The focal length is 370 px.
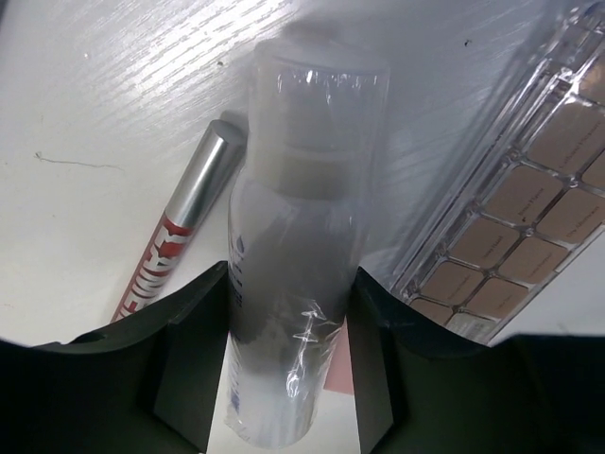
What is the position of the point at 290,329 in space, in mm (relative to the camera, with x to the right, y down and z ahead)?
(-4, 34, 126)

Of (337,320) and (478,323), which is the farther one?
(478,323)

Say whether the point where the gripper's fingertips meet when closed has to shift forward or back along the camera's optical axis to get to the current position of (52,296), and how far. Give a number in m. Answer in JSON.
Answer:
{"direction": "forward", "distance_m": 0.029}

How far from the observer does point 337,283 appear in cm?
12.0

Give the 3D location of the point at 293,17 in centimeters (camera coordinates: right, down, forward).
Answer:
(-0.3, -6.0, 10.5)

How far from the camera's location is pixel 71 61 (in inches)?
4.54

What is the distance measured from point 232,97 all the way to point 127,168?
49 millimetres

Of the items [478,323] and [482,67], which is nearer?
[482,67]

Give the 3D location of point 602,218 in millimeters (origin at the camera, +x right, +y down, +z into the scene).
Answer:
(101, -4, 124)

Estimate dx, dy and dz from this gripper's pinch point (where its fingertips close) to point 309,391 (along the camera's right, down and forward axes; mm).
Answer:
(9, 49, 2)

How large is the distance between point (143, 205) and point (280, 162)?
0.220 feet

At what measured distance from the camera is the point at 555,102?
0.106 meters

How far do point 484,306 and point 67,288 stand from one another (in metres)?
0.187

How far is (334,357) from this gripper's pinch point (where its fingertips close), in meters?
0.057

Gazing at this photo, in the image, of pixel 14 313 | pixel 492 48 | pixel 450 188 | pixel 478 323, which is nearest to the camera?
pixel 492 48

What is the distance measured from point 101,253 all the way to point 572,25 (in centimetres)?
18.4

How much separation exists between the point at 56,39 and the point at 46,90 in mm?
18

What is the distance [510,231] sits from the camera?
0.423ft

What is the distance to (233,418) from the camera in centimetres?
16.7

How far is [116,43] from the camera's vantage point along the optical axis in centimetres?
11.1

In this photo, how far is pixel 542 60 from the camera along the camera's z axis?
4.14 inches

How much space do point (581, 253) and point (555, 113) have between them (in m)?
0.069

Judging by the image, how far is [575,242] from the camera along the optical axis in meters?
0.130

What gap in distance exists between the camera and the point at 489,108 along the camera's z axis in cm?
11.5

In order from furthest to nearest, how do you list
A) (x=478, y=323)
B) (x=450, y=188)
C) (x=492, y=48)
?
(x=478, y=323) → (x=450, y=188) → (x=492, y=48)

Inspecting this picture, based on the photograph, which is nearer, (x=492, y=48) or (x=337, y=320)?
(x=492, y=48)

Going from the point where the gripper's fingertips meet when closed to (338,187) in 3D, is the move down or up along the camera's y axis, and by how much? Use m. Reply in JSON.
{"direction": "up", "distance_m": 0.029}
